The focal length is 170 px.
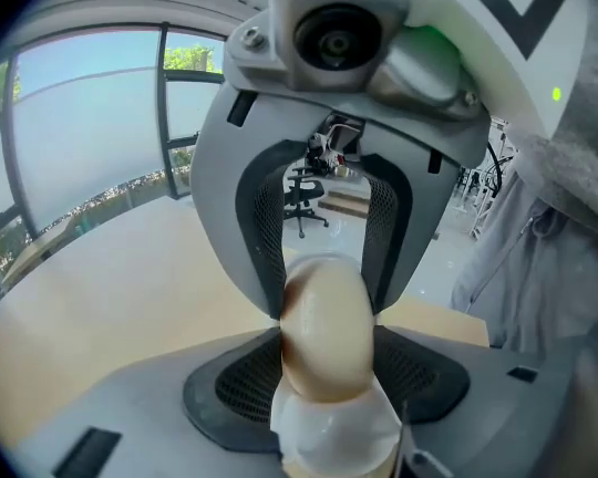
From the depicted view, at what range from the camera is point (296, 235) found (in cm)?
208.7

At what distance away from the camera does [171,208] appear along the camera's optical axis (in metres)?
0.541

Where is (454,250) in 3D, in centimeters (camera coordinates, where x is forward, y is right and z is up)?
(189.1, 233.9, -15.5)

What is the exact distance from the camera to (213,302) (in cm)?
24.8

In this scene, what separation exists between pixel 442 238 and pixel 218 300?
301.6 centimetres

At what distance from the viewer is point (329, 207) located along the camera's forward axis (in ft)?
8.524

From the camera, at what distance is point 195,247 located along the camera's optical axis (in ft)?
1.144

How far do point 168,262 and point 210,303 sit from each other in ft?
0.508

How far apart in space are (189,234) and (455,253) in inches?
116.64

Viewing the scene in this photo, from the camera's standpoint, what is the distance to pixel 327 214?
245.7 cm

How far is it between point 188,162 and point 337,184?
8.331 ft

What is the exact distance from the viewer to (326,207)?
8.559 feet

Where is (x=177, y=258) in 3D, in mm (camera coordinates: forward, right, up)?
(321, -257, -38)

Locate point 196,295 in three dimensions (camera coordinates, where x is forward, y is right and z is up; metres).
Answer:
(0.256, -0.174, -0.093)

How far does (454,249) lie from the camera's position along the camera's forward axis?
191.0 centimetres

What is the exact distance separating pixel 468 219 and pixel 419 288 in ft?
8.185

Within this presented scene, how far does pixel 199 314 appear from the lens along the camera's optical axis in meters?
0.230
